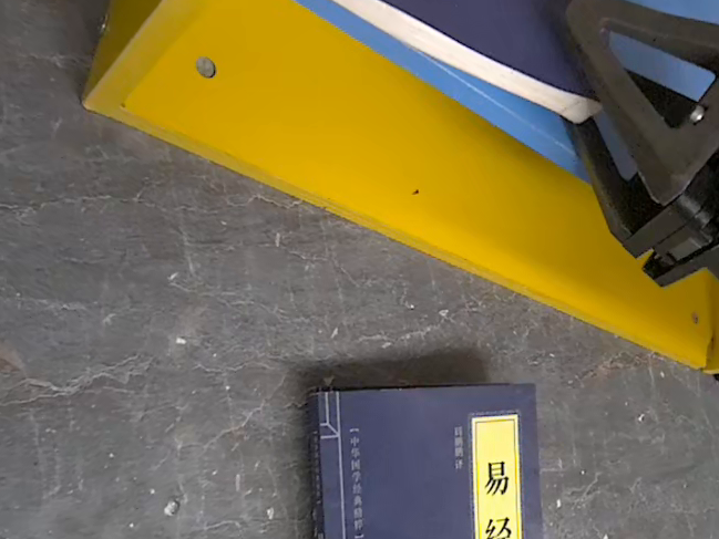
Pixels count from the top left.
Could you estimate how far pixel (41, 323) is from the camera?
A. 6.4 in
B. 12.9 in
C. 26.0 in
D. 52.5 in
B
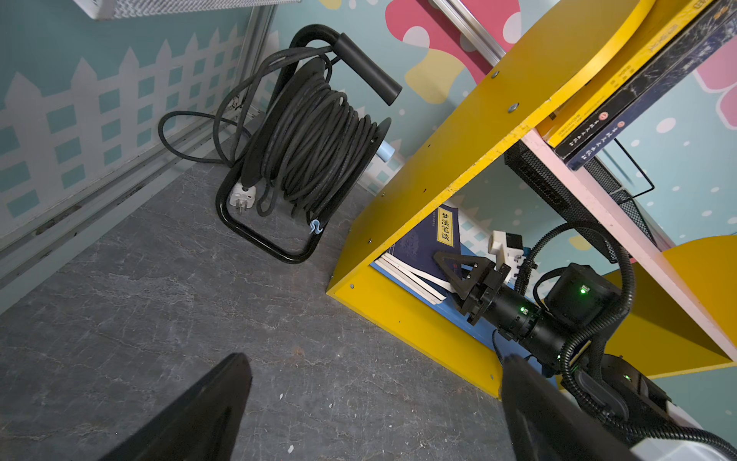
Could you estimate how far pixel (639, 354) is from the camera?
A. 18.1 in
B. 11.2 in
A
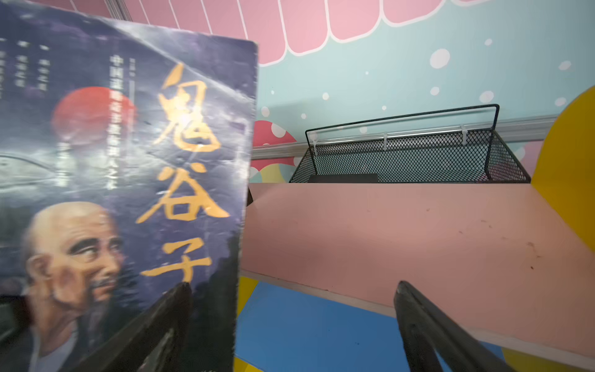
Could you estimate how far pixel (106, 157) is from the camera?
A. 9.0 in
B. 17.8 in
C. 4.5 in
C
